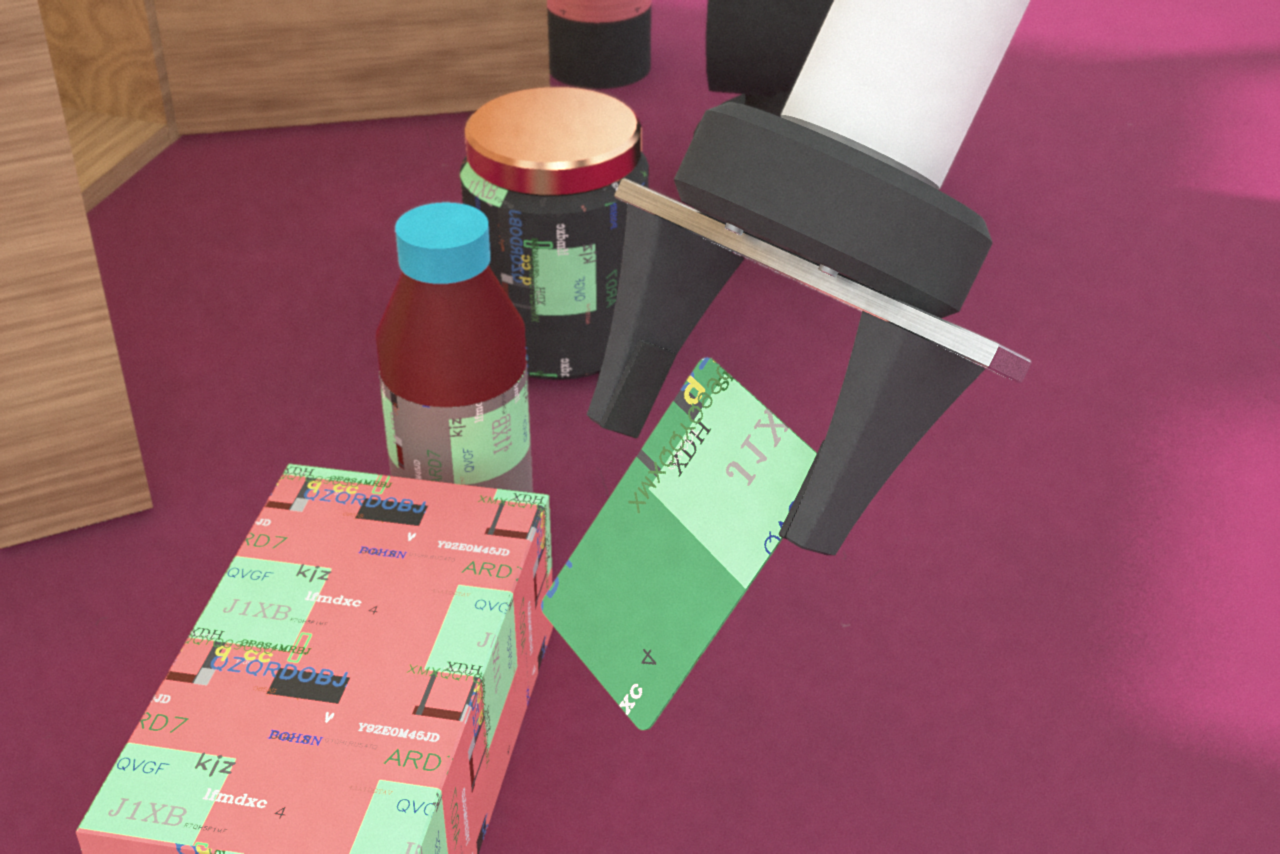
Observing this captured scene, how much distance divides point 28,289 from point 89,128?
336mm

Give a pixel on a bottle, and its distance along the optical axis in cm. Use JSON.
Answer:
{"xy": [453, 358], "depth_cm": 53.8}

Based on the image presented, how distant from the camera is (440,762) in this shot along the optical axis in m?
0.450

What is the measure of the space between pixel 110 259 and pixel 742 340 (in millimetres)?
304

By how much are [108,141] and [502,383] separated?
0.401 meters

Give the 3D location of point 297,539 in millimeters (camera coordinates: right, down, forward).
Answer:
(-109, 36, 525)

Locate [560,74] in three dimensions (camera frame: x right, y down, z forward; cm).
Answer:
(-4.5, -20.0, 93.3)

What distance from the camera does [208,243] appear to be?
791mm

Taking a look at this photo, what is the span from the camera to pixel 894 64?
394 millimetres

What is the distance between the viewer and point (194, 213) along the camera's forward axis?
2.672ft

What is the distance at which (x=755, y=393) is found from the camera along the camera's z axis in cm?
69.2

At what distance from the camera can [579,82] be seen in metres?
0.928

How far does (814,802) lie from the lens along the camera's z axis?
1.692ft

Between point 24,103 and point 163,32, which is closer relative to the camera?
point 24,103

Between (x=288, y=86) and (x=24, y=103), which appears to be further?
(x=288, y=86)

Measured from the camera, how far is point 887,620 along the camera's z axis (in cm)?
58.2

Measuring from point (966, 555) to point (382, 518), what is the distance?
0.220m

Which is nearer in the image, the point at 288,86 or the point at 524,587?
the point at 524,587
